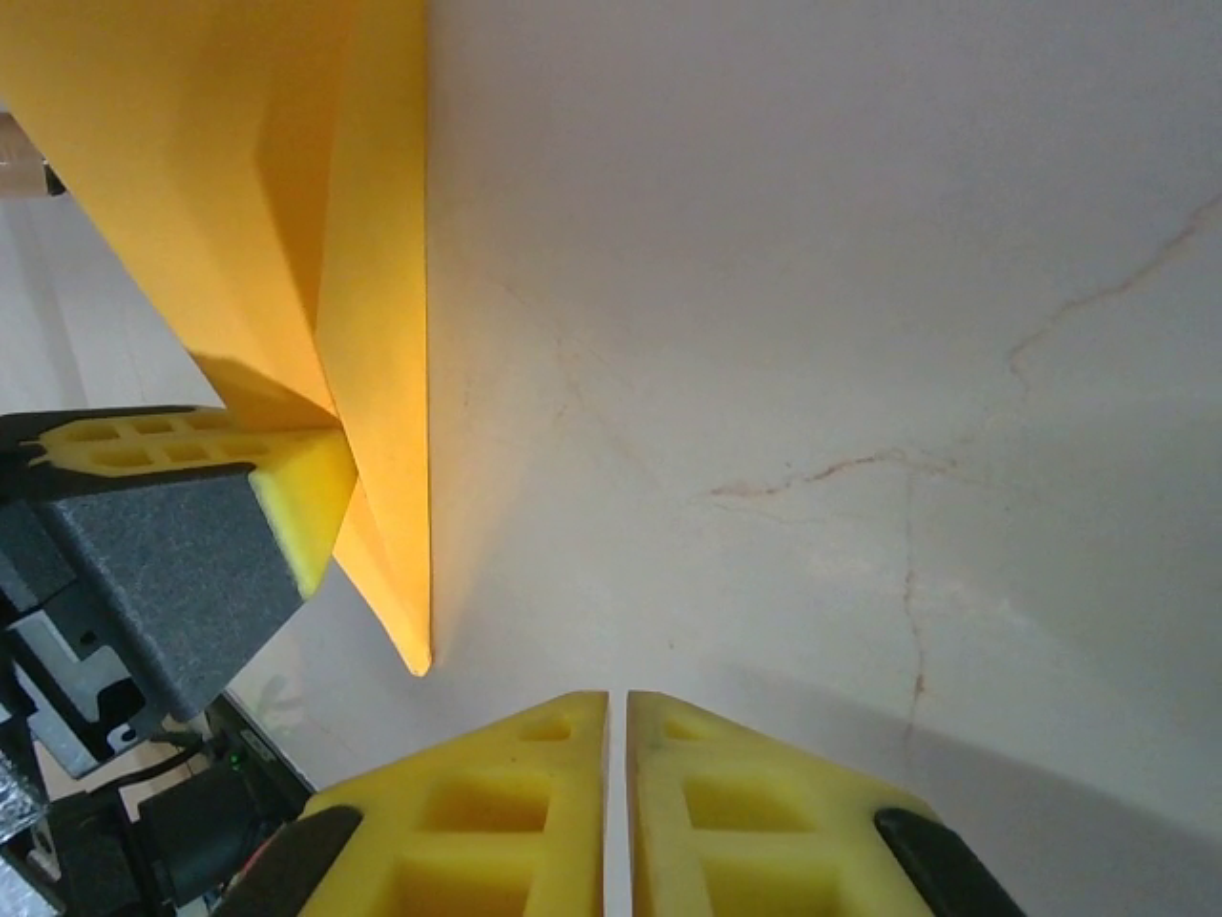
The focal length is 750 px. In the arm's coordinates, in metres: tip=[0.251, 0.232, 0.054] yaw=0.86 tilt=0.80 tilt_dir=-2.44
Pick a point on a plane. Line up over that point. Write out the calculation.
Plane: at (373, 306)
Where the gripper would land: (808, 600)
Error right in the picture ≈ -0.110 m
Error up in the picture ≈ 0.037 m
Picture right, in the arm's axes = (cos(yaw), sin(yaw)) = (cos(0.86), sin(0.86)) = (0.652, 0.758)
Picture up, in the arm's axes = (-sin(yaw), cos(yaw)) = (-0.758, 0.652)
Move = error right × picture right + error up × picture up = -0.110 × (0.652, 0.758) + 0.037 × (-0.758, 0.652) = (-0.100, -0.059) m
Goal = tip + move = (0.251, 0.232) + (-0.100, -0.059) = (0.151, 0.173) m
Length of the move = √((-0.100)² + (-0.059)²) = 0.116 m
Lined up before the move (within 0.02 m)? 0.116 ≥ 0.02, so no
